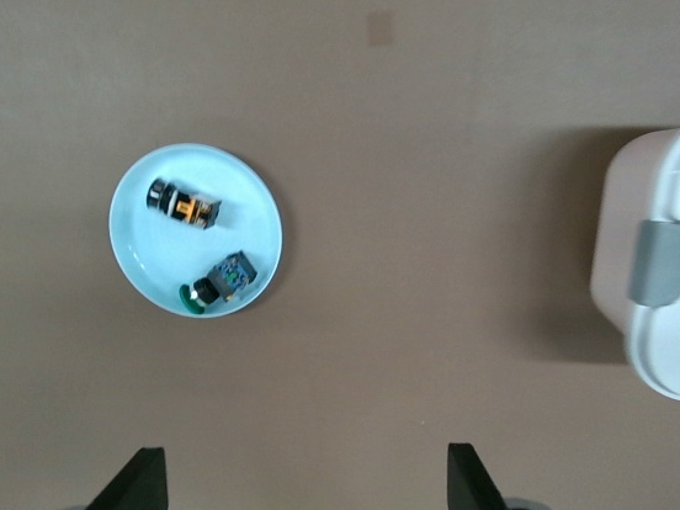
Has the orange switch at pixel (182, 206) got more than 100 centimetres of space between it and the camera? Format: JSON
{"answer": false}

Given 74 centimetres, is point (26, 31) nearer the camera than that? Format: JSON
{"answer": true}

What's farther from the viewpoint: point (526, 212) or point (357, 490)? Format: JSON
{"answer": "point (357, 490)"}

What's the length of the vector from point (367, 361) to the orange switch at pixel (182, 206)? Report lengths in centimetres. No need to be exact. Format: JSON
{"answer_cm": 27}

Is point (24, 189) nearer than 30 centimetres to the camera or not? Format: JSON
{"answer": false}

